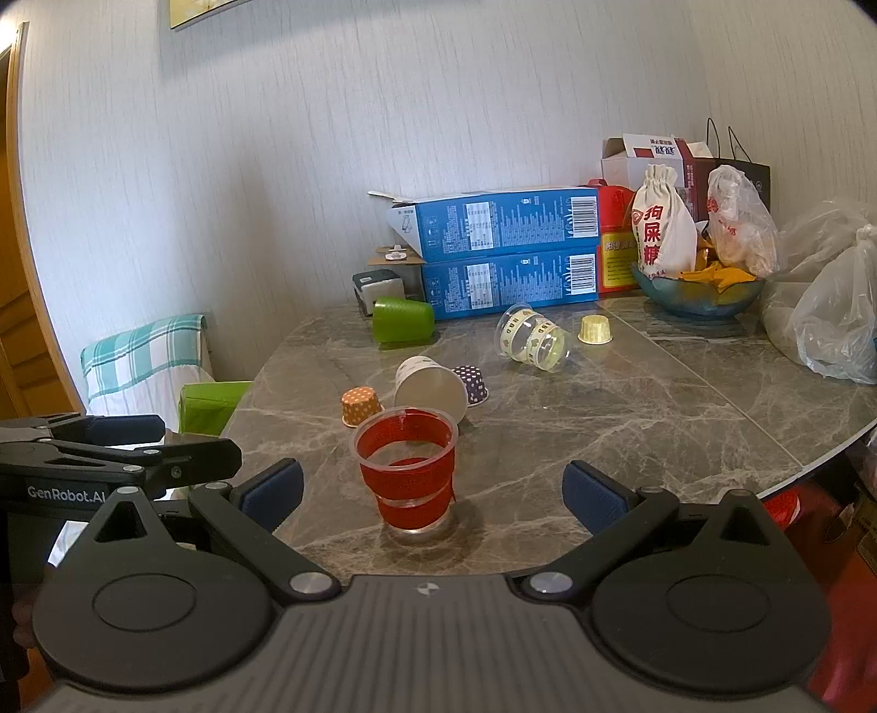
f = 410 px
<question>what depth is the green cup @ <397, 320> at
Roughly is fine.</question>
<answer>61 cm</answer>
<question>need width of the green cup @ <397, 320>
Roughly is fine.</question>
<answer>6 cm</answer>
<question>Judging from the image, how far is the orange dotted cup @ <360, 402> from the green cup @ <397, 320>? Roughly is fine.</question>
<answer>21 cm</answer>
<question>The green cup @ <397, 320> — how long is it? Roughly is fine.</question>
<answer>9 cm</answer>
